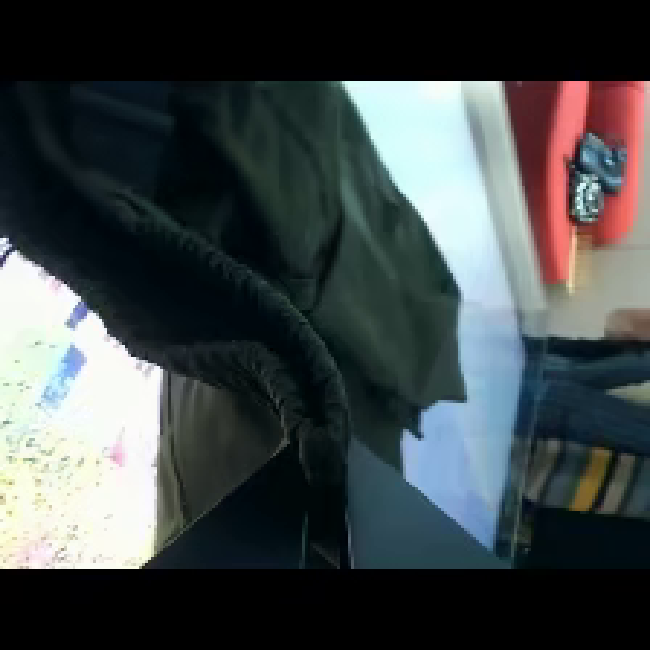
distance camera the surface at [593, 503]
(in meters) Leave out the unit.
=> 1.02
Which one is more in the foreground, the surface at [520, 457] or the surface at [570, 152]?
=> surface at [520, 457]
What's the as-the-crow-flies distance from the surface at [610, 163] to the surface at [613, 503] (meters)? Leave out the unit.
=> 2.44
How far off is the surface at [593, 503] from the surface at [570, 152] (meters)? Leave out the unit.
=> 2.31
